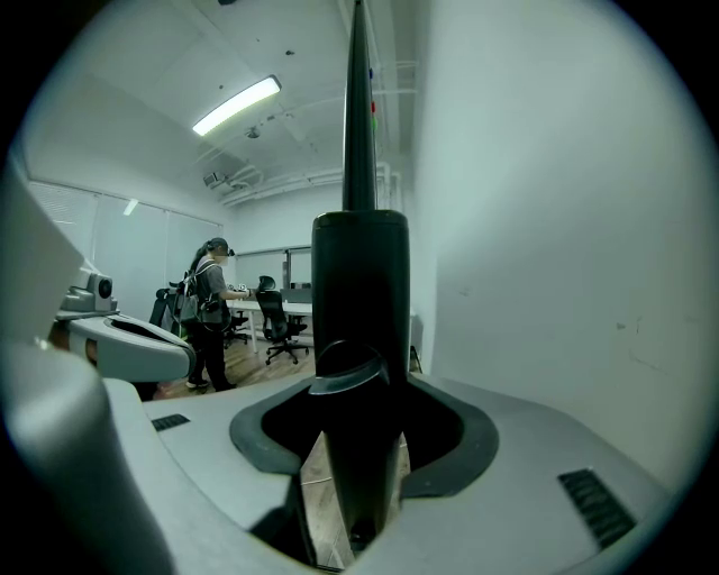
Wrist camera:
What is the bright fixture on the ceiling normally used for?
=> Lighting the room
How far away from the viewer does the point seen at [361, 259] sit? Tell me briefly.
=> Maybe 7 cm.
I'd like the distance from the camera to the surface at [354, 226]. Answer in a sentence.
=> That's 7 cm.
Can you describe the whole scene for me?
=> This is a wide, fisheye view of a white-walled room, with pale grey machine parts and a tall black upright piece close to the camera. Further back, a person in dark clothes with a cap and a backpack stands near a white table and black office chairs. Pipes run along the upper part of the room and the floor looks like wood.
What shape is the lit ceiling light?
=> A long, thin rectangle
